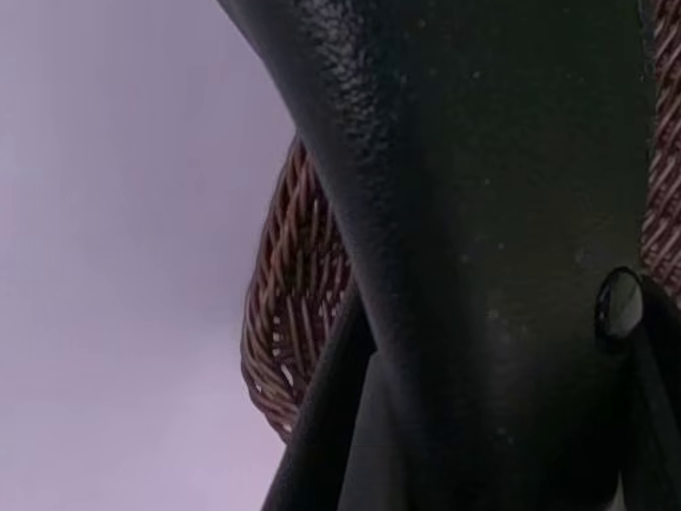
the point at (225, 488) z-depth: 0.387 metres
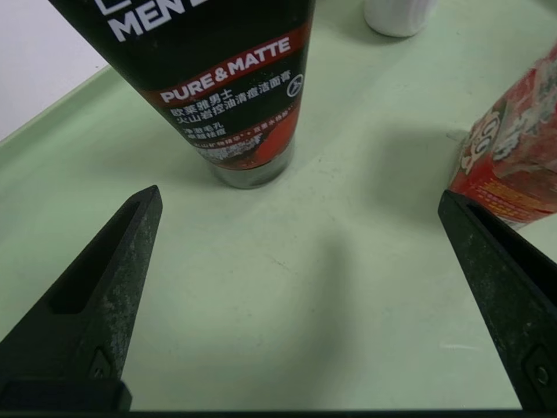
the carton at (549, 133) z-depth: 0.112 metres
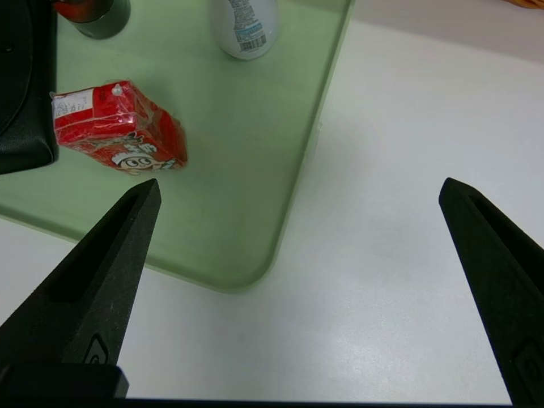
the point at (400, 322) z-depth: 0.263 metres
